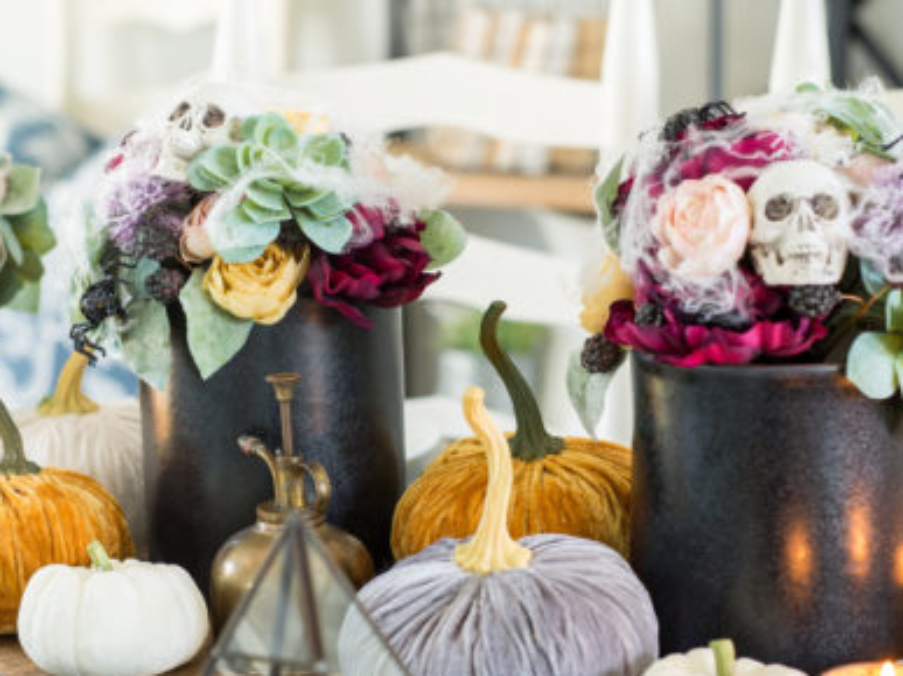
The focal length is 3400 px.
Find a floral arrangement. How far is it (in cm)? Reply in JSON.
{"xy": [250, 229], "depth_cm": 169.4}
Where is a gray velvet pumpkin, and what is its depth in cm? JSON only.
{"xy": [502, 628], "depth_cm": 156.4}
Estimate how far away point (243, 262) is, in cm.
170.8
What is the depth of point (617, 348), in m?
1.674
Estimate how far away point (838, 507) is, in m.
1.611
